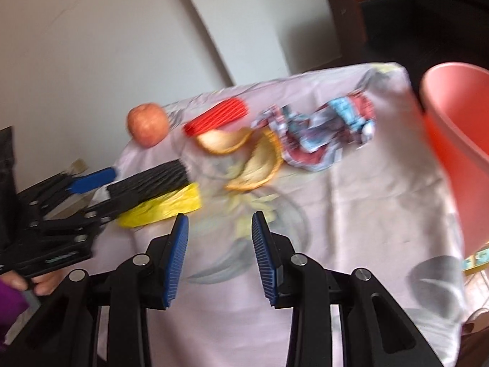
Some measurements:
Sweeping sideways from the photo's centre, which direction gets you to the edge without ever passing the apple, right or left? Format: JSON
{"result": "right"}

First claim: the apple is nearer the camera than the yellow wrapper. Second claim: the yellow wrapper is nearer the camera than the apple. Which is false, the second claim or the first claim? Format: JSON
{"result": "the first claim"}

